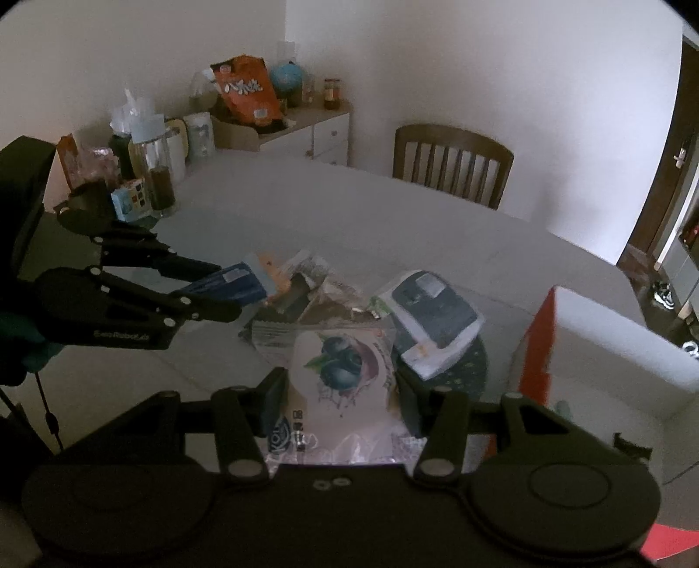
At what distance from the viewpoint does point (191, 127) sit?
0.696m

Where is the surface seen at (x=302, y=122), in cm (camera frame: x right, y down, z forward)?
(-14.2, -63.0, 102.5)

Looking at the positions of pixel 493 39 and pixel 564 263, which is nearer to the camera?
pixel 564 263

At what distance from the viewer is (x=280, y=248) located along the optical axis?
0.477m

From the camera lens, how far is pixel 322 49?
0.979 meters

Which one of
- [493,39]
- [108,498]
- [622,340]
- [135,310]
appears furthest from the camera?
[493,39]

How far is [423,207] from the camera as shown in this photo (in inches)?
22.96

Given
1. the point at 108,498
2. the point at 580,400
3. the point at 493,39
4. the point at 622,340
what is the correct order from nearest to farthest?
1. the point at 108,498
2. the point at 622,340
3. the point at 580,400
4. the point at 493,39

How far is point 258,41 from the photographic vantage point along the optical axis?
95.9cm

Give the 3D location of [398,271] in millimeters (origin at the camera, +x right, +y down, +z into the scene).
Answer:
(77, -41, 446)

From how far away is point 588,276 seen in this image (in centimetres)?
46.3

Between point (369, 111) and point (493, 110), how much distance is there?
0.467 metres

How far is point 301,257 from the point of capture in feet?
1.489

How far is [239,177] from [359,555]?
746 mm

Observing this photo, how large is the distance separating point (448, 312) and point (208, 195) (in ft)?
1.748

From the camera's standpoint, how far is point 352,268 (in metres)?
0.447

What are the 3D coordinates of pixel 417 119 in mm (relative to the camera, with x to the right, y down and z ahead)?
(275, -666, 1044)

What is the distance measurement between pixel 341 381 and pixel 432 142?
1159 mm

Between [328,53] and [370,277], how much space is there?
1.068 m

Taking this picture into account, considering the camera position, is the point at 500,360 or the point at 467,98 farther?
the point at 467,98

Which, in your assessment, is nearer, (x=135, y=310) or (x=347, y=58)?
(x=135, y=310)

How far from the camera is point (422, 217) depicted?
55.6cm

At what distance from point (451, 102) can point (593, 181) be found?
592mm
